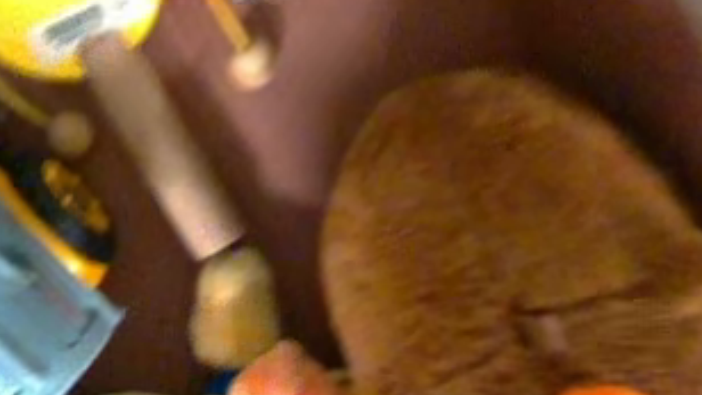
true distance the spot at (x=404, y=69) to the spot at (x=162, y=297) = 9.0 cm
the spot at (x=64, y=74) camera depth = 18.0 cm
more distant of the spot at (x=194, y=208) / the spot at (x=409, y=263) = the spot at (x=194, y=208)
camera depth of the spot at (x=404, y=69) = 20.2 cm
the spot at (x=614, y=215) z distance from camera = 13.3 cm
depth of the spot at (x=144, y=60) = 18.5 cm
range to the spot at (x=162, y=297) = 20.0 cm
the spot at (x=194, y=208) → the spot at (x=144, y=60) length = 3.8 cm
